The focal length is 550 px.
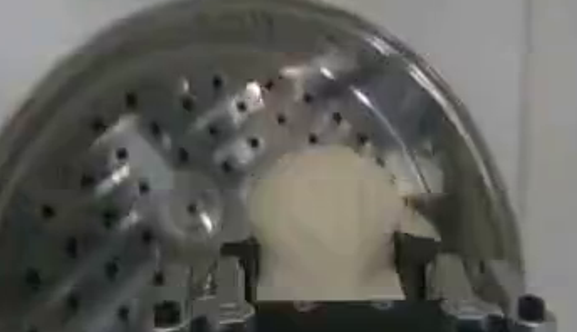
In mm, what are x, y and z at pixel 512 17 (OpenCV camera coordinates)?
(271, -178, 638)

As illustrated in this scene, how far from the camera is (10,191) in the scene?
0.292 m

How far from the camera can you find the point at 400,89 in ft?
1.099

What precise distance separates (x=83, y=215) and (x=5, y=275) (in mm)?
47

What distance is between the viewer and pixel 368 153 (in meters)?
0.375

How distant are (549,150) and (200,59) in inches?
16.57

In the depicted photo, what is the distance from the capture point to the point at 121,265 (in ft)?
1.023

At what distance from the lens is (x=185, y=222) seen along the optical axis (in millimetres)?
327

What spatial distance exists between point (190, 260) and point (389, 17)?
1.219ft

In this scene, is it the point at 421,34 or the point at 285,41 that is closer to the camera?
the point at 285,41

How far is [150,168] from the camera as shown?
1.065 ft

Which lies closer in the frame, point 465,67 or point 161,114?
point 161,114

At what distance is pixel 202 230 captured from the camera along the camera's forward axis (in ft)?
1.082

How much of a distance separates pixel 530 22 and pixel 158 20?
0.532 m

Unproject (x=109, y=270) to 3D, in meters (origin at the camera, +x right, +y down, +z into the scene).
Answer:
(-0.098, 0.057, 0.309)

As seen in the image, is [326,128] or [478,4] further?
[478,4]

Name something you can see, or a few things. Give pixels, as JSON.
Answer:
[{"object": "bun", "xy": [326, 218]}]

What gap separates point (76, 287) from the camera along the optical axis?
0.989 feet
